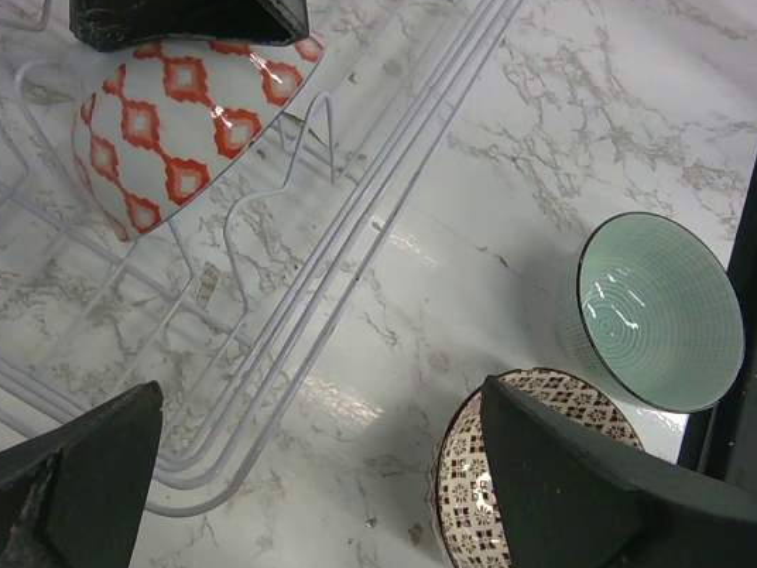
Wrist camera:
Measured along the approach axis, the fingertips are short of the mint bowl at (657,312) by 13.6 centimetres.
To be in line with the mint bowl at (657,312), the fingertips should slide 20.2 centimetres right.
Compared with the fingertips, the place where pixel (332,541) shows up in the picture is lower.
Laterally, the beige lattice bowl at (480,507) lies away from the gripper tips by 8.2 centimetres right.
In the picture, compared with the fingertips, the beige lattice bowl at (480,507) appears lower.
